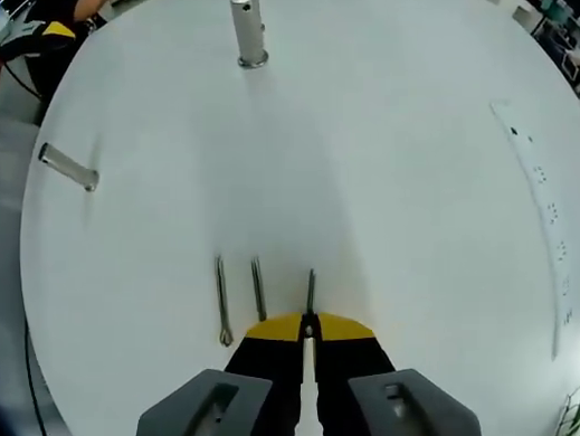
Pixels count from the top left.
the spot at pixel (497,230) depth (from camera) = 12.7 cm
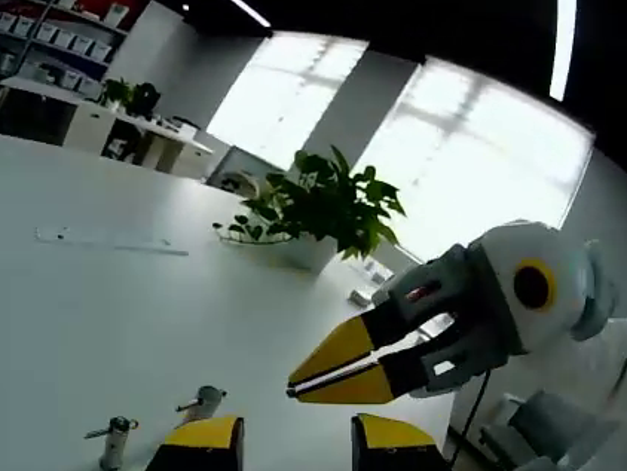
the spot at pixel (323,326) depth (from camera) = 61.9 cm
